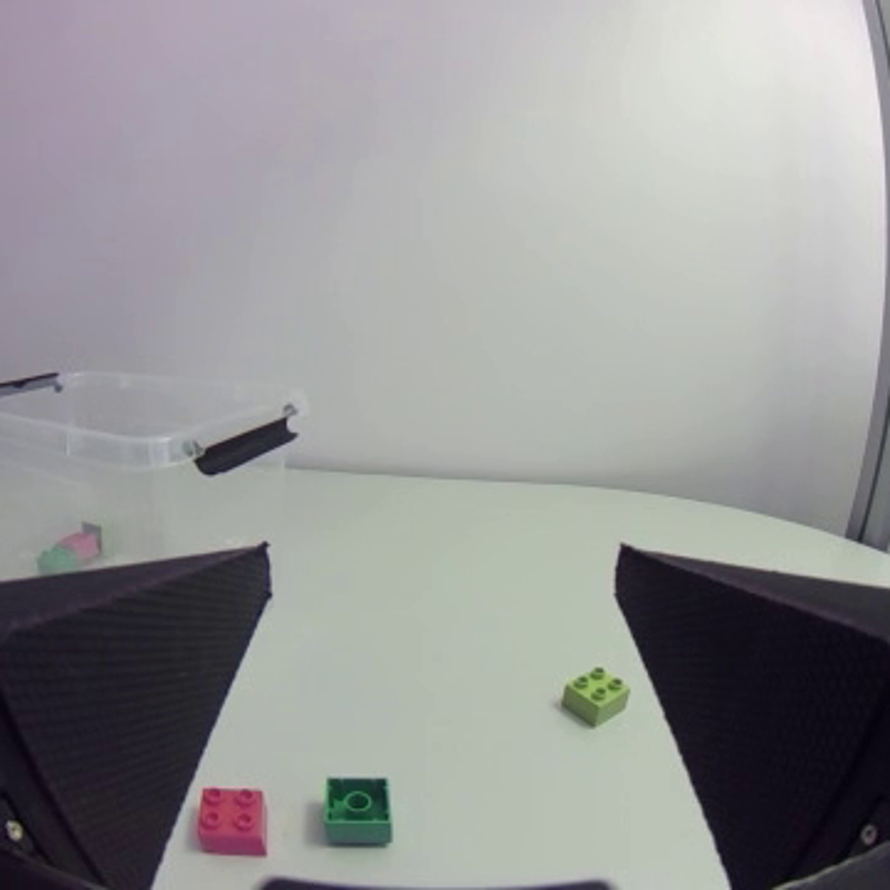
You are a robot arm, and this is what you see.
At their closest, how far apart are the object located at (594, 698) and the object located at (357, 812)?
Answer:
137 mm
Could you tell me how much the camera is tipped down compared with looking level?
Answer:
15°
